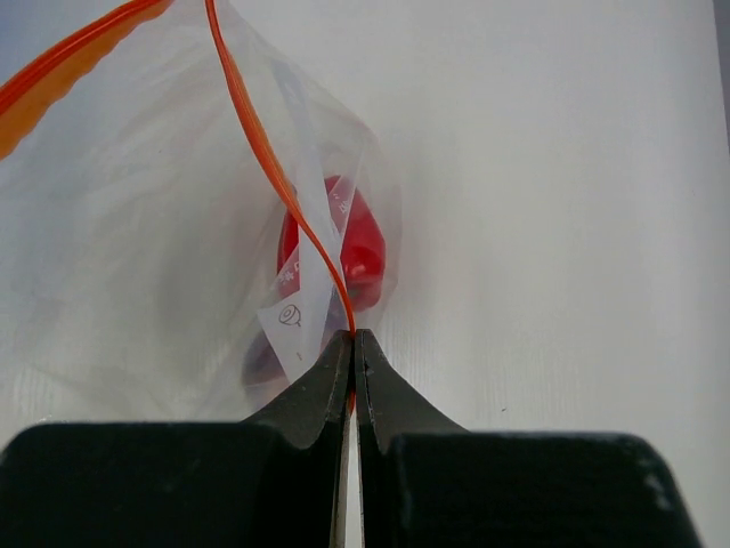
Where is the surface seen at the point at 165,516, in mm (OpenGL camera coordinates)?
(-13, -16, -30)

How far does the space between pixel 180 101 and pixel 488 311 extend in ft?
0.957

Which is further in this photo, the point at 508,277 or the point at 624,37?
the point at 624,37

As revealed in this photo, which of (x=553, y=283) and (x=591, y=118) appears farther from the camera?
(x=591, y=118)

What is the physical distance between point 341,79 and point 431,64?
0.081 metres

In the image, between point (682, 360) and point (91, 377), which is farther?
point (682, 360)

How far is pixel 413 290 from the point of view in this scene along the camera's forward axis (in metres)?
0.351

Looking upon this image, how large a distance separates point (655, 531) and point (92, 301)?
35.1 centimetres

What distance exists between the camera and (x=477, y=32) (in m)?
0.396

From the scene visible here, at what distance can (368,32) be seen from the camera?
0.377m

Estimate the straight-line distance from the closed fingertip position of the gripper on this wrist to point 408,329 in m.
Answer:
0.202

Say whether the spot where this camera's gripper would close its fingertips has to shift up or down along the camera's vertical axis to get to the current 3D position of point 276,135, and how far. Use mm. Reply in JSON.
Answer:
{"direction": "up", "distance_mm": 129}

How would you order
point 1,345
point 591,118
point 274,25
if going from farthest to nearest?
point 591,118 → point 274,25 → point 1,345

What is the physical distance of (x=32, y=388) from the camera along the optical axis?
11.69 inches

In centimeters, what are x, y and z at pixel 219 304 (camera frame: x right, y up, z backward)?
(-10.6, -1.9, -32.5)

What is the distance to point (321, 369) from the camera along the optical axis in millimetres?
105

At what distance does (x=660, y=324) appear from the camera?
1.262 ft

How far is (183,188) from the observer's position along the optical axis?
332 mm

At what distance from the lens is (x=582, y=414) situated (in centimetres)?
36.0

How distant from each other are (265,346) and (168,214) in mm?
121

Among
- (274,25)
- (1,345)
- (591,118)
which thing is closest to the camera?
(1,345)

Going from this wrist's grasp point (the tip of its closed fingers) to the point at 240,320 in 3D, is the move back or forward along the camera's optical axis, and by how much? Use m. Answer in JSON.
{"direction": "forward", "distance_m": 0.177}

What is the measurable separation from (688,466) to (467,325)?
225 mm

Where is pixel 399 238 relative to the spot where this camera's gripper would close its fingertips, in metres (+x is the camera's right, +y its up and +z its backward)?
(0.031, 0.052, -0.206)

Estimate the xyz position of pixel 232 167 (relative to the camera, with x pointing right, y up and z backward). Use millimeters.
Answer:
(-101, 85, -341)

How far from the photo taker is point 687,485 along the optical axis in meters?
0.367

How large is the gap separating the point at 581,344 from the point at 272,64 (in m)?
0.340
